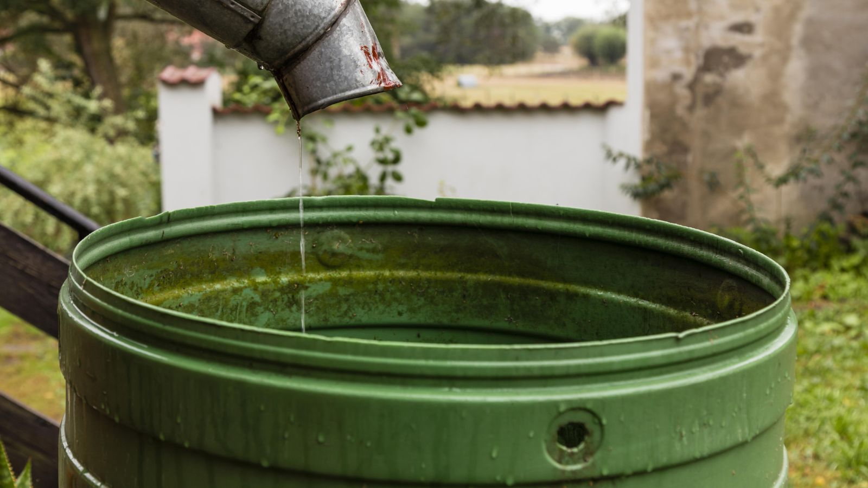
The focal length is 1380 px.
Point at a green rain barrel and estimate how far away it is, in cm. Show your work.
Position in the image: (419, 348)
Opposite edges: (60, 343), (794, 353)
Apparent span = sqrt((794 - 60)^2 + (353 - 343)^2) = 734 px
Real span ≈ 57.4 cm
Distance = focal length * real span / apparent span = 1380 * 57.4 / 734 = 107.9 cm
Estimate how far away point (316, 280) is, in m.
1.315
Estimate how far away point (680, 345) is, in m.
1.048
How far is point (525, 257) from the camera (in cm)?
130.0
